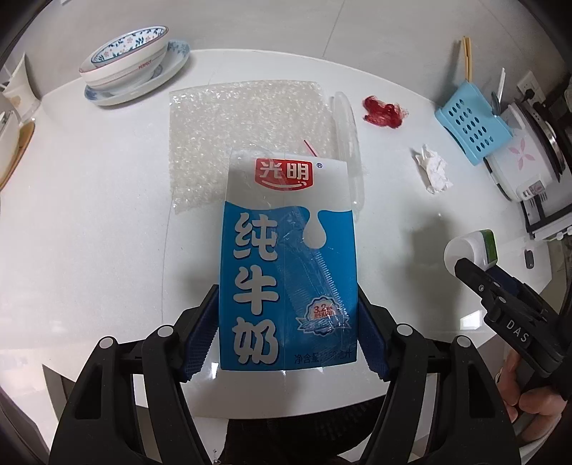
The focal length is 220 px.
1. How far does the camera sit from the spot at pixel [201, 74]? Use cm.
about 26.7 centimeters
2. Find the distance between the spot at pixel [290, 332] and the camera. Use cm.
about 8.8 centimeters
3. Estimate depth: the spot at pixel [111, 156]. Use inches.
about 7.9 inches
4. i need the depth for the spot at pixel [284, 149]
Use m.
about 0.240 meters
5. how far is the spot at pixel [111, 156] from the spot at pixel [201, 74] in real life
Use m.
about 0.193 meters
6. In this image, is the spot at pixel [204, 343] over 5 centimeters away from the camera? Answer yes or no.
yes
